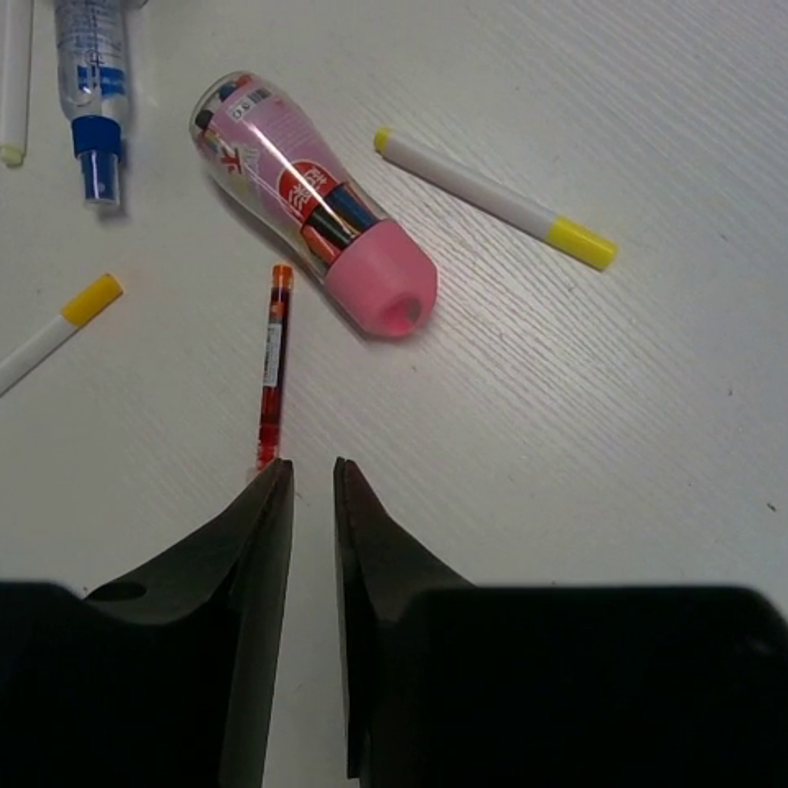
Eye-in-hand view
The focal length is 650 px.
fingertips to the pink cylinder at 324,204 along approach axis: 15.3 cm
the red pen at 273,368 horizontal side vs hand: left
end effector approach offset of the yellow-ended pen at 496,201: 17.7 cm
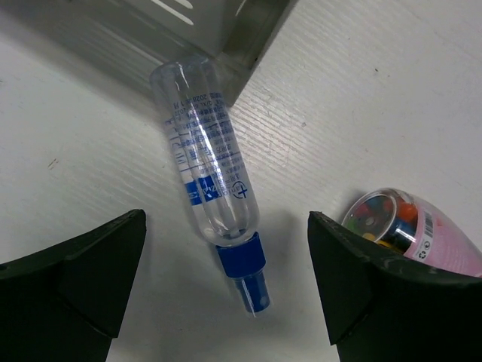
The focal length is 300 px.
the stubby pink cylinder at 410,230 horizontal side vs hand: right
